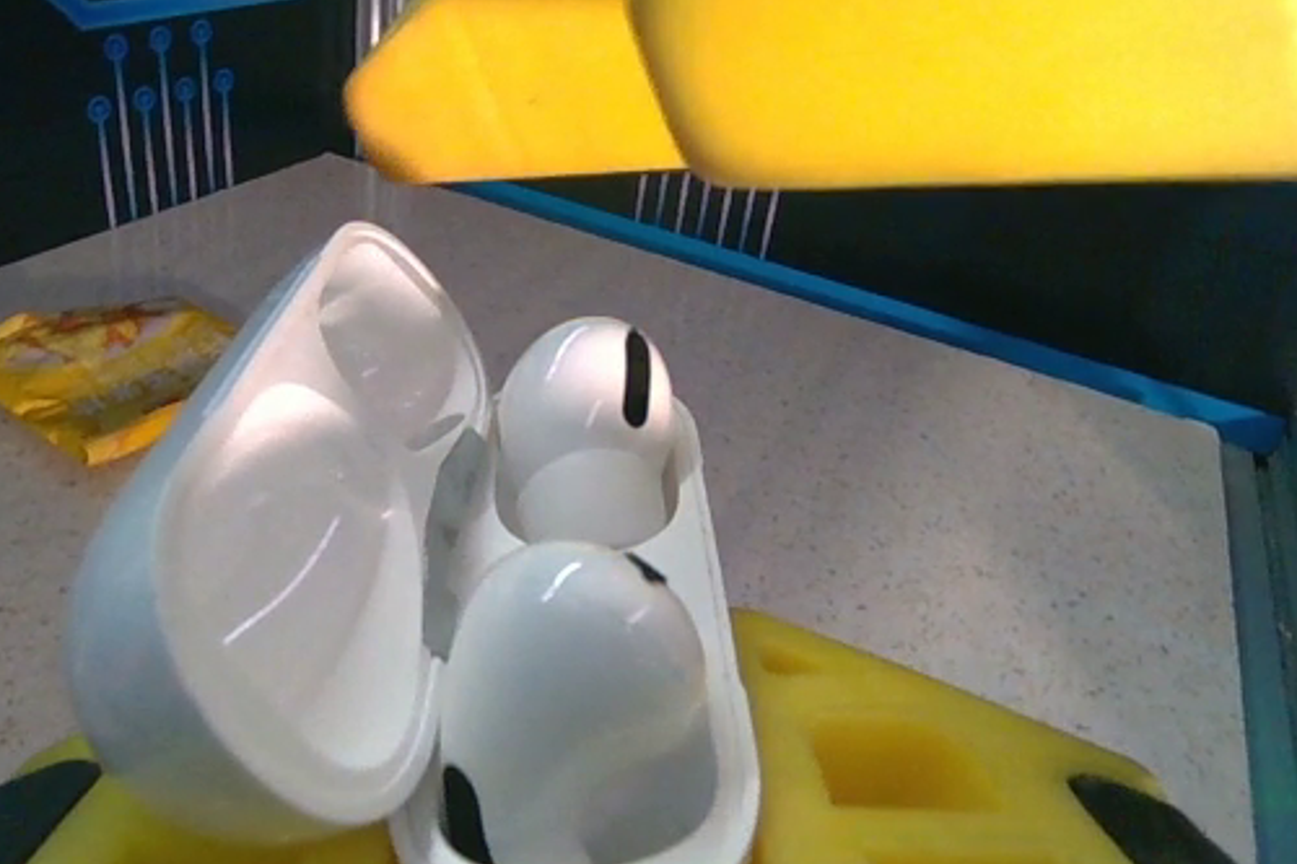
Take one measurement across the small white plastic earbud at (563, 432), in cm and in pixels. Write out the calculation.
Physical size ≈ 1.4 cm
Opposite edges: (499, 432), (673, 432)
Size in the image = 673 - 499 = 174 px
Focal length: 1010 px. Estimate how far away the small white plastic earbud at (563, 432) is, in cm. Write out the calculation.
Distance from the camera = focal length · physical size / size in the image = 1010 · 1.4 / 174 = 8.1 cm
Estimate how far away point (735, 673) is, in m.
0.061
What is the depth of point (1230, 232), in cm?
63.0
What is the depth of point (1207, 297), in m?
0.648
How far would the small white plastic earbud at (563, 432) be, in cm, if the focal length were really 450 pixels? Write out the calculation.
Distance from the camera = focal length · physical size / size in the image = 450 · 1.4 / 174 = 3.6 cm
